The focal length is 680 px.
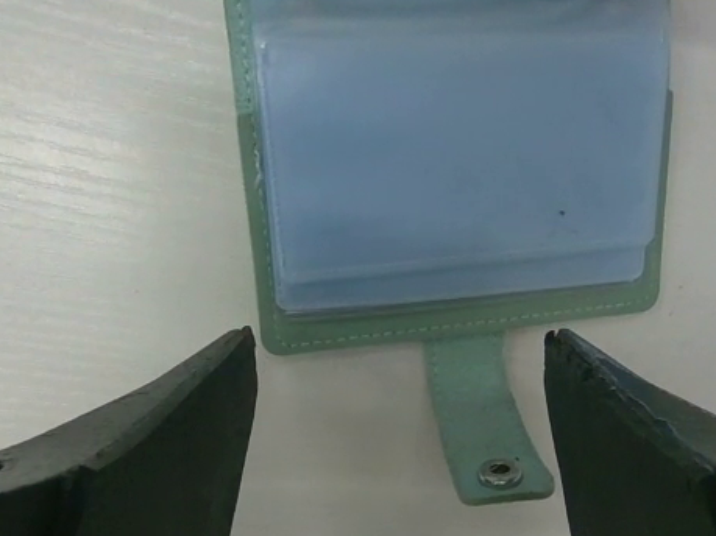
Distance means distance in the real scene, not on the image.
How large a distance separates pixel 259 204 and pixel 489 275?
0.057 m

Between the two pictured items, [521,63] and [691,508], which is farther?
[521,63]

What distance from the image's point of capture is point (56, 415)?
0.168 meters

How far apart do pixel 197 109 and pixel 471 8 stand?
0.211ft

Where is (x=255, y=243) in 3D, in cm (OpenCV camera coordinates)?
(-2.4, -0.6, 15.8)

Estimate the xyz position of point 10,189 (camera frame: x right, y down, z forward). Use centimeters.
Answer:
(-7.6, -1.7, 15.2)

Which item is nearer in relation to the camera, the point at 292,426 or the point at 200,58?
the point at 200,58

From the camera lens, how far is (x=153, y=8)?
0.146 meters

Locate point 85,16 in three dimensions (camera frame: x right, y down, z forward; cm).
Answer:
(-5.7, -5.3, 14.5)

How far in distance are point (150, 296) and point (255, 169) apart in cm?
4.0

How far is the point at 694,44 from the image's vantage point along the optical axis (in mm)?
162

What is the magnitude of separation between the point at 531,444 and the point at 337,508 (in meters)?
0.060

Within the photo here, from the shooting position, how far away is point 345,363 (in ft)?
0.569

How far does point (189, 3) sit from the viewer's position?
146mm

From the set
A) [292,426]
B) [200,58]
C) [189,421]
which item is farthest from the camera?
[292,426]

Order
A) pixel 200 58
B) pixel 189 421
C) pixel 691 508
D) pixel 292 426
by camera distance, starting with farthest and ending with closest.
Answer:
pixel 292 426 > pixel 200 58 > pixel 189 421 > pixel 691 508

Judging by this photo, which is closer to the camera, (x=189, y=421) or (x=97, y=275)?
(x=189, y=421)

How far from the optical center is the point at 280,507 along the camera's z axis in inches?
7.19

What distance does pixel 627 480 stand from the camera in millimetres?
91

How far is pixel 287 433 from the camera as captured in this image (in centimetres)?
17.7

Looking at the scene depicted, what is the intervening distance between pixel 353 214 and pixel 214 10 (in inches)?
2.09

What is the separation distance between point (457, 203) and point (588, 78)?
0.138ft

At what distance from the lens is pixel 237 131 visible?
154 millimetres
